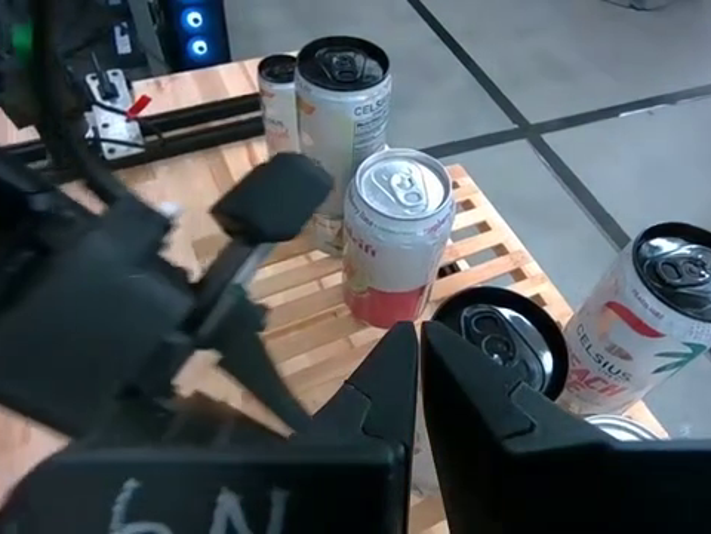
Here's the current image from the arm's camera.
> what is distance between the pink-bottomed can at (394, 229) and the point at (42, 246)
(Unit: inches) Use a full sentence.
The actual distance between the pink-bottomed can at (394, 229) and the point at (42, 246) is close to 6.3 inches.
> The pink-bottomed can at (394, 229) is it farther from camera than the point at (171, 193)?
Nope
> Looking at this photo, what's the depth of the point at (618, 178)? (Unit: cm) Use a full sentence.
In this image, the depth of the point at (618, 178) is roughly 188.8 centimeters.
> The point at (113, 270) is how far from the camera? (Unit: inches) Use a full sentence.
The z-distance from the camera to the point at (113, 270) is 4.9 inches.
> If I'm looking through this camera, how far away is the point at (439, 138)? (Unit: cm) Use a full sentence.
Measured from the camera, the point at (439, 138) is 197.2 centimeters away.
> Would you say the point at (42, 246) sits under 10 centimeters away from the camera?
Nope
